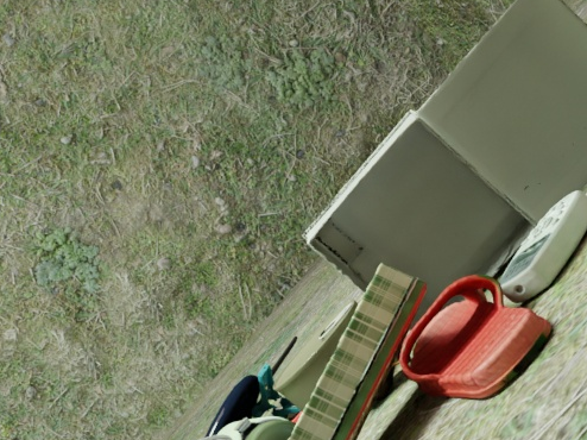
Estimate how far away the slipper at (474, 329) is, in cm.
86.5
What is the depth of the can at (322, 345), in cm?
116.4
